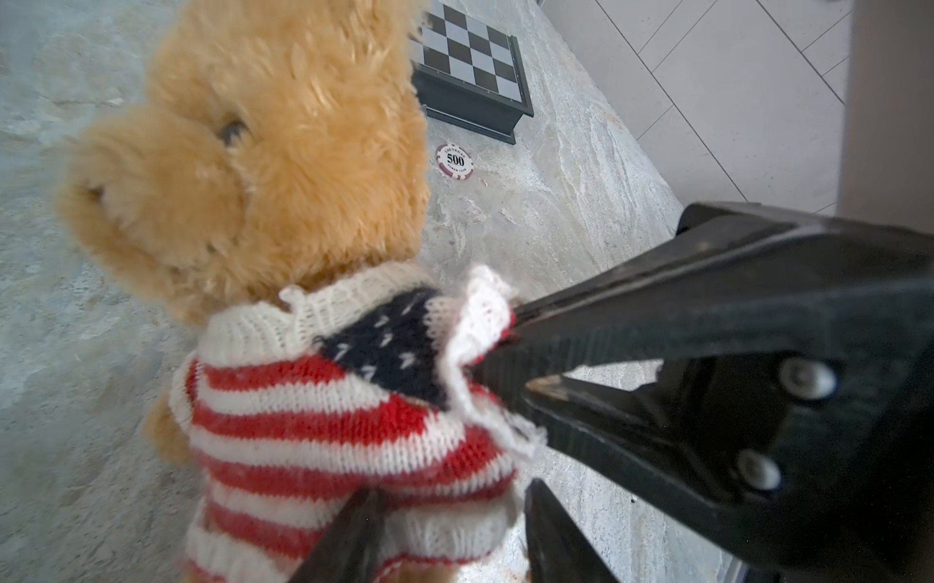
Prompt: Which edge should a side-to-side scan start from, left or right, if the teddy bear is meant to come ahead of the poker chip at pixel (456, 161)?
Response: left

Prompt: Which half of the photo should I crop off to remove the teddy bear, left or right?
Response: left

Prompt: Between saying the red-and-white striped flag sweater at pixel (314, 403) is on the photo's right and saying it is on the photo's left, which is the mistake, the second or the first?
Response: the first

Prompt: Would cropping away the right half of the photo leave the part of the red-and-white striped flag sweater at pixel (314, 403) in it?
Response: yes

